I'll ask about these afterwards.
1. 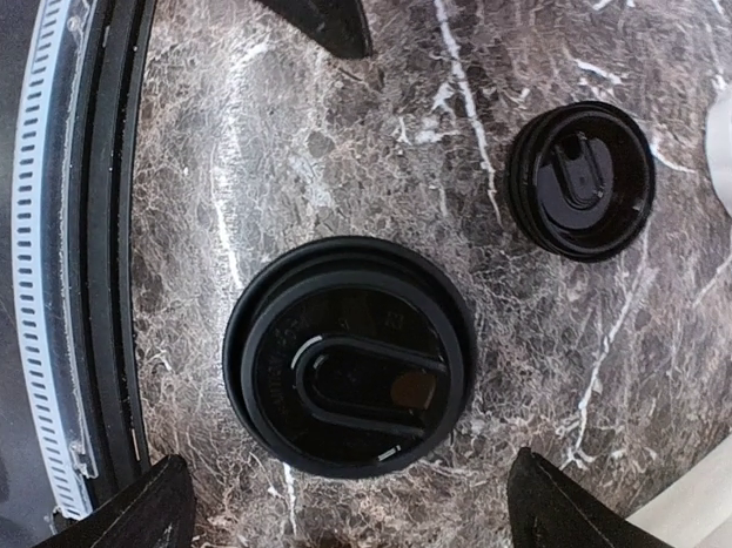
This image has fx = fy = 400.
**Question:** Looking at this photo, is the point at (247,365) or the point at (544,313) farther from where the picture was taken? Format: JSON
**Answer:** {"answer": "point at (544,313)"}

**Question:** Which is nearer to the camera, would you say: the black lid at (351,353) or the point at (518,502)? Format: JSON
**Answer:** {"answer": "point at (518,502)"}

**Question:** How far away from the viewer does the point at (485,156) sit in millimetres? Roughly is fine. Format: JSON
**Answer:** {"answer_mm": 236}

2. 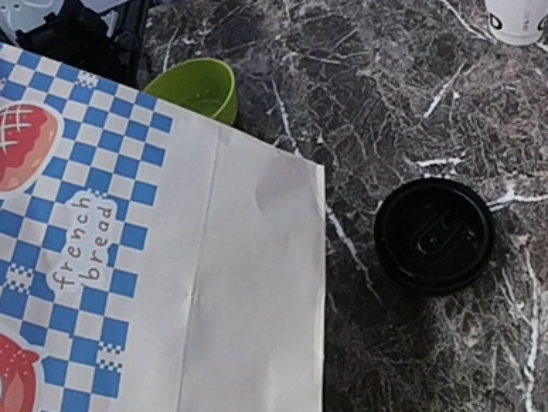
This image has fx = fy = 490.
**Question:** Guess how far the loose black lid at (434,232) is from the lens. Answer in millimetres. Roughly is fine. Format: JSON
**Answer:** {"answer_mm": 350}

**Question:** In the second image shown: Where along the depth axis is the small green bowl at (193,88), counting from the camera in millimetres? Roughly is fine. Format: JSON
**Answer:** {"answer_mm": 517}

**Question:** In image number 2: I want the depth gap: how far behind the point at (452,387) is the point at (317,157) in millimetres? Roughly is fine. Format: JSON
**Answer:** {"answer_mm": 141}

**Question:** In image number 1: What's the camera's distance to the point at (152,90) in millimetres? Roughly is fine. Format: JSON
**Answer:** {"answer_mm": 228}

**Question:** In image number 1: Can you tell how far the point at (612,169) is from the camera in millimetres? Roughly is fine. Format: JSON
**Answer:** {"answer_mm": 206}

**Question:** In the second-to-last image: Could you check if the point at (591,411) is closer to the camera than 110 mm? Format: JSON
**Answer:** {"answer": false}

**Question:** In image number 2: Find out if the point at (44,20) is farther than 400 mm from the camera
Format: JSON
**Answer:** {"answer": true}

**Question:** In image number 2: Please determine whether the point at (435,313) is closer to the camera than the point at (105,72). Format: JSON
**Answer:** {"answer": true}

